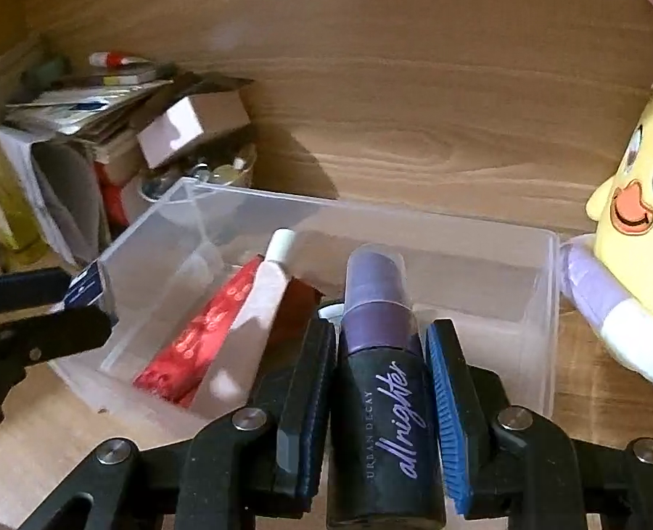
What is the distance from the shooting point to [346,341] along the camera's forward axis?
0.115m

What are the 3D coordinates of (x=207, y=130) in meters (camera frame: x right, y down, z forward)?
(-0.096, -0.104, 0.335)

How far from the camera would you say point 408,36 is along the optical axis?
0.941 feet

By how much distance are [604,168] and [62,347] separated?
35.4 centimetres

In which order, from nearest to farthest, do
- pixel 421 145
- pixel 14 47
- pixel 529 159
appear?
pixel 529 159 < pixel 421 145 < pixel 14 47

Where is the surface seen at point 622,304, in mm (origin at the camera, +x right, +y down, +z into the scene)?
(135, 21, 174)

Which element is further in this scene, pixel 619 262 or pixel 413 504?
pixel 619 262

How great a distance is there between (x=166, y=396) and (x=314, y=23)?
285mm

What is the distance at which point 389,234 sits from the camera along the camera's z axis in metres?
0.268

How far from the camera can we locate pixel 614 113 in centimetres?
25.4

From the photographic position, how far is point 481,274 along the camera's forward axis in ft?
0.864

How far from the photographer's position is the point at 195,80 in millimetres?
351

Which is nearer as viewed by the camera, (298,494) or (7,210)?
(298,494)

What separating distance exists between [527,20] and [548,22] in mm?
15

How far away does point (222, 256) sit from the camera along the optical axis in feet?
1.154

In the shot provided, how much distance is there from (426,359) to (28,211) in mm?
441

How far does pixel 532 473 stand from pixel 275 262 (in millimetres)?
225

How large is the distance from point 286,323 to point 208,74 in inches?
9.75

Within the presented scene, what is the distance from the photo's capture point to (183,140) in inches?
13.34

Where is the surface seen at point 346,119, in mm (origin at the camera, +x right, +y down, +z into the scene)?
(15, -118, 354)

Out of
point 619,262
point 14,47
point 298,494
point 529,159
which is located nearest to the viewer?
point 298,494

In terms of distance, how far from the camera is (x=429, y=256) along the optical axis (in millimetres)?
269

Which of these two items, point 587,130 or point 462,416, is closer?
point 462,416
